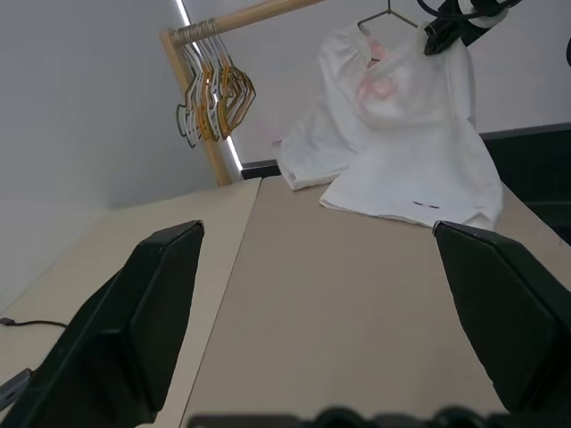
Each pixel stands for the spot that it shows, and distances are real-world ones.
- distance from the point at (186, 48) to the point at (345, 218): 471 mm
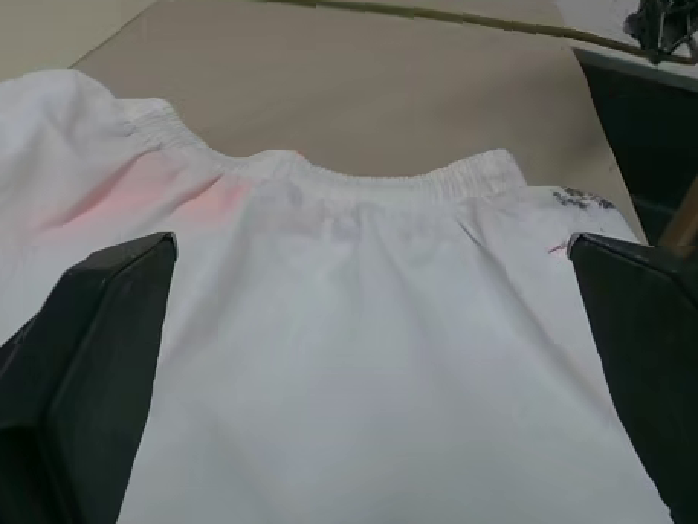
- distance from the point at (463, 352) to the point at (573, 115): 271 mm
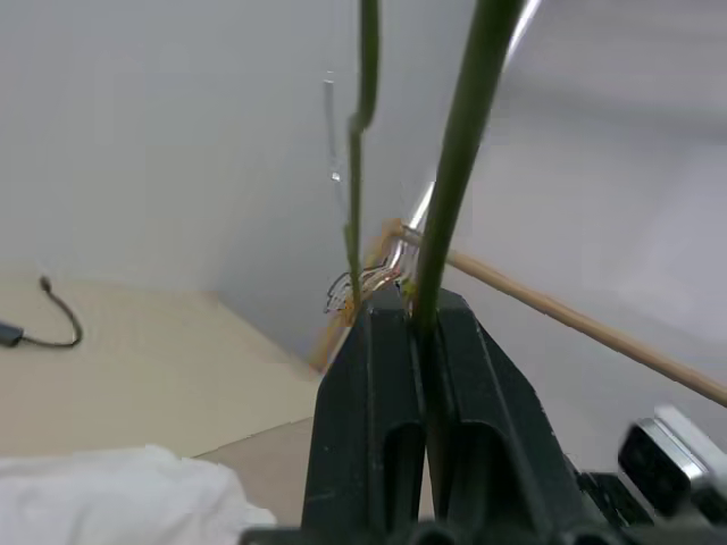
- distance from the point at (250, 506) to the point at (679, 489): 310 mm
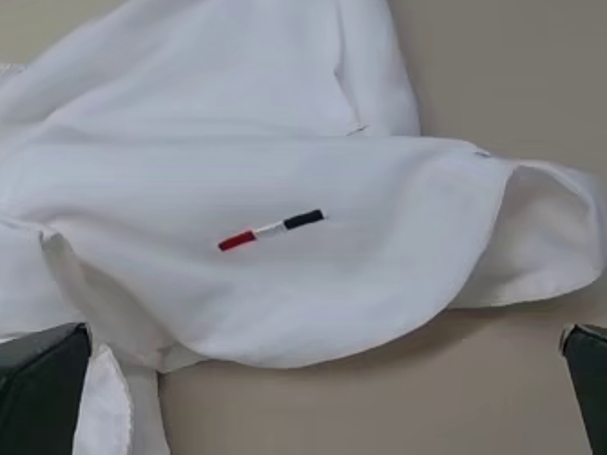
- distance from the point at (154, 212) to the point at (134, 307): 34 mm
